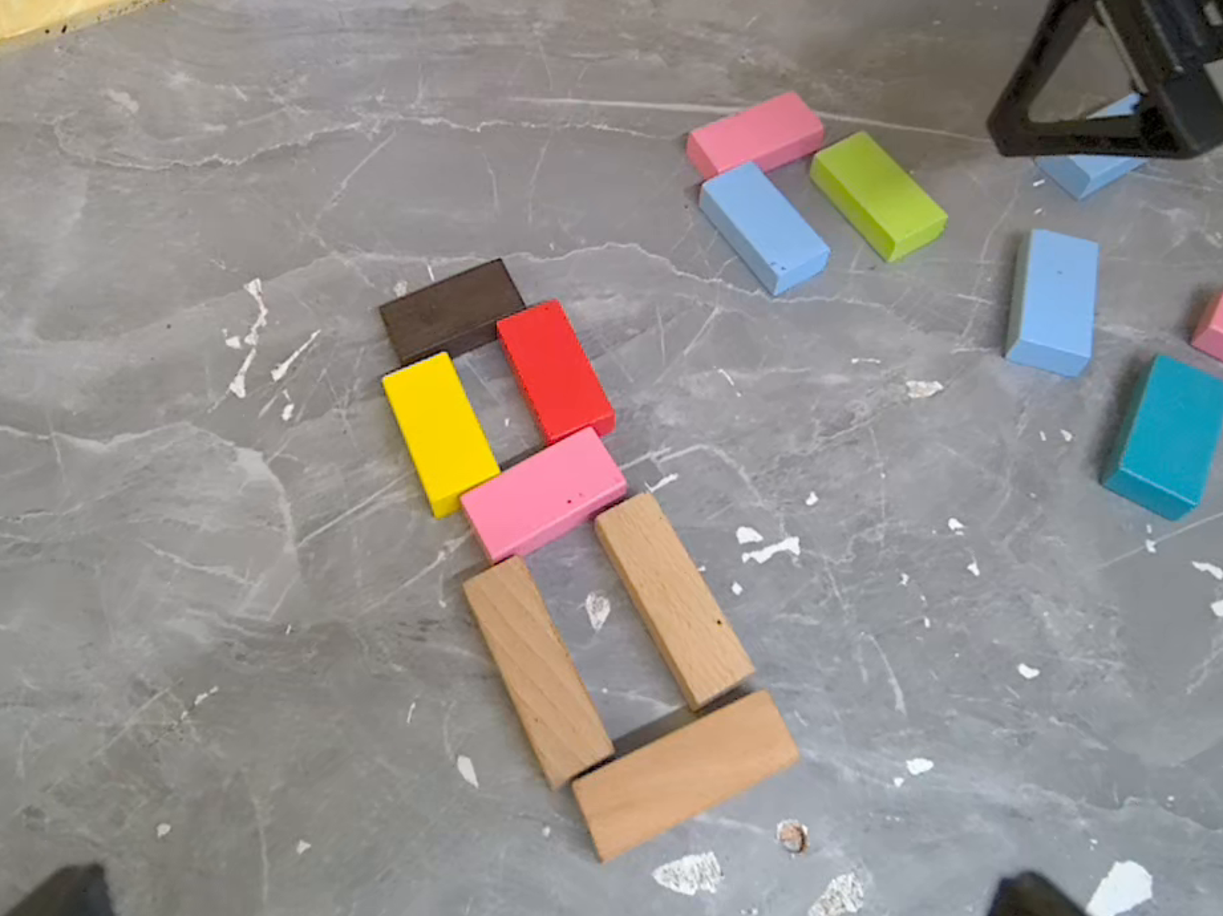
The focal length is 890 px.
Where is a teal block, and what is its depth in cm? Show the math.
Location: (1167, 434)
Edge pixels: (1144, 507), (1188, 365)
Apparent span = sqrt((1188 - 1144)**2 + (507 - 365)**2) = 149 px
True span ~ 6.1 cm
Distance = focal length * true span / apparent span = 890 * 6.1 / 149 = 36.4 cm
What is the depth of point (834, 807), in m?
0.302
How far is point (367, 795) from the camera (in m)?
0.310
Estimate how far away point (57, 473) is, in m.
0.376
